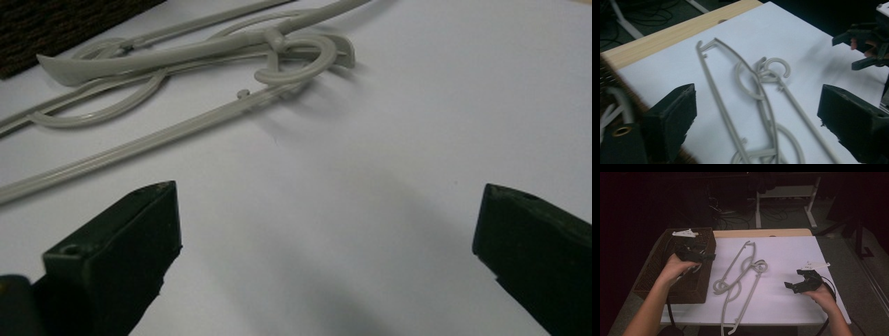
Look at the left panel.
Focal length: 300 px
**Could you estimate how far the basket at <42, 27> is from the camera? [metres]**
0.302 metres from the camera.

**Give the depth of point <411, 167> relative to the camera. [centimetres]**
The depth is 19.4 centimetres.

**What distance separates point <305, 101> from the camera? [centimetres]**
It's roughly 24.2 centimetres from the lens.

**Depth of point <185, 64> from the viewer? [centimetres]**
I'd estimate 27.8 centimetres.

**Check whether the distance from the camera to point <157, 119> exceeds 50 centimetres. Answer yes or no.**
no

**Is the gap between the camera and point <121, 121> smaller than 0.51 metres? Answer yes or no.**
yes

